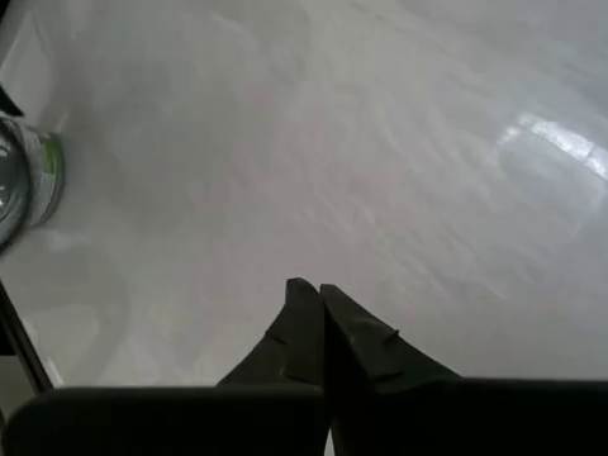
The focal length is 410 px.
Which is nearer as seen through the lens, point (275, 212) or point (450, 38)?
point (450, 38)

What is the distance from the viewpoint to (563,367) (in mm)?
168

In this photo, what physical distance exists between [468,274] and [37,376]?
1.088 ft

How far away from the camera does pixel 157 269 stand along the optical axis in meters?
0.274

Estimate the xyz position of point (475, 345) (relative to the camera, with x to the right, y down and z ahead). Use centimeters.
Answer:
(7.5, 5.1, 18.3)

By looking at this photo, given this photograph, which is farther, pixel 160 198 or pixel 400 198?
pixel 160 198

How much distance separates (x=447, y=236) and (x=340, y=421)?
132 mm

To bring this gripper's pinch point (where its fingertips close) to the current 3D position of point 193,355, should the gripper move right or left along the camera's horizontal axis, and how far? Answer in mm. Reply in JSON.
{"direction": "left", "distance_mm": 74}

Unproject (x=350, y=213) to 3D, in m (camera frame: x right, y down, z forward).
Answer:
(0.024, -0.008, 0.215)

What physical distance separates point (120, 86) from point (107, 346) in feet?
0.649

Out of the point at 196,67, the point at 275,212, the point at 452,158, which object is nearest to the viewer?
the point at 452,158

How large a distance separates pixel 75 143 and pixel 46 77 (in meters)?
0.083

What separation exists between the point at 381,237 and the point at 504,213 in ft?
0.181

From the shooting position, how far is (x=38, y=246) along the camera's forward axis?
33.8 centimetres

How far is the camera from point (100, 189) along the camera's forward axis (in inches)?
12.13

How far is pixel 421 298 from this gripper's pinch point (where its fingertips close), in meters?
0.101

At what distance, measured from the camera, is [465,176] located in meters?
0.192

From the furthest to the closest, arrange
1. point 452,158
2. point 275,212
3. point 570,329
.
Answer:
1. point 275,212
2. point 452,158
3. point 570,329

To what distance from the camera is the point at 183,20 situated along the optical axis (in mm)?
286

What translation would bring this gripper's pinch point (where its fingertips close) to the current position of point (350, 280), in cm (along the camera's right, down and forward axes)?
(2.0, 0.8, 10.2)

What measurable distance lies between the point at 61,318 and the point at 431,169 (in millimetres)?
299

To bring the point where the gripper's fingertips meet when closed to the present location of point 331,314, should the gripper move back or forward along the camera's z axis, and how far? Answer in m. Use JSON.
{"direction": "back", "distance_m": 0.025}

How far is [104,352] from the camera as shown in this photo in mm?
290

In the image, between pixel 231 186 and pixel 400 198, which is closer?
pixel 400 198

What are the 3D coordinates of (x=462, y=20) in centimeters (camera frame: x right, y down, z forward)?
(7.6, -9.9, 19.9)

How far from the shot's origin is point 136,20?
30.7cm

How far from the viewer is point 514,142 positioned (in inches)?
7.24
